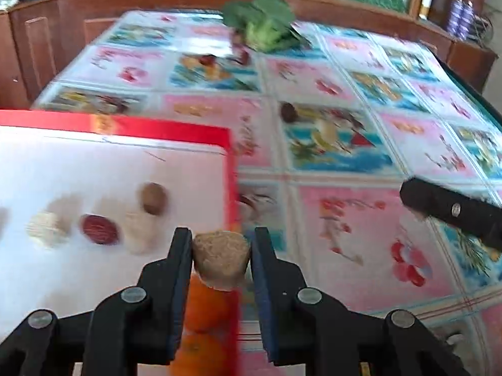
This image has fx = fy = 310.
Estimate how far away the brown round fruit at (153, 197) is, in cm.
23.2
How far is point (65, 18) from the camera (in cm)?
124.1
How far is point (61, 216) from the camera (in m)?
0.215
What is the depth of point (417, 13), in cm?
123.4
